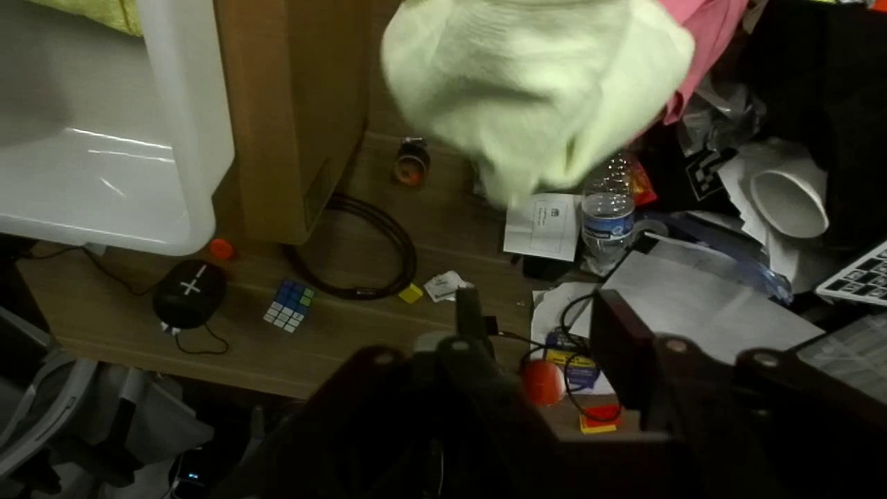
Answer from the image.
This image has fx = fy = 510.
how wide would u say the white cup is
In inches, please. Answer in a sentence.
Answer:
The real width of the white cup is roughly 3.0 inches.
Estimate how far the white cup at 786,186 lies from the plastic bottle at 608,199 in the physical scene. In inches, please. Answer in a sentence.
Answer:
A straight line from the plastic bottle at 608,199 to the white cup at 786,186 would be 7.4 inches long.
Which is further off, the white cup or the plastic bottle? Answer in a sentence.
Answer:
In terms of distance to the camera, between the white cup and the plastic bottle the larger belongs to the plastic bottle.
